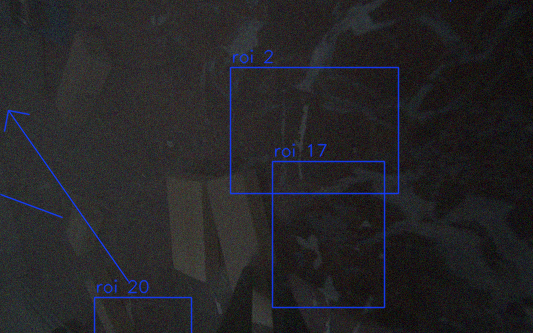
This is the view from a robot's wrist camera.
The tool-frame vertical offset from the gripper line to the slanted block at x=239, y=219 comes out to 2.3 centimetres up.
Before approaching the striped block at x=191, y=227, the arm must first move 3.9 centimetres left and 0.7 centimetres up.
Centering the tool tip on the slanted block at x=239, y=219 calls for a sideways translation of 0.9 centimetres left.
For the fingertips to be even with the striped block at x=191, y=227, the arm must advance 2.4 centimetres.
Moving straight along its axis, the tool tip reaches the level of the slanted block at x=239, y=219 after 1.2 centimetres.
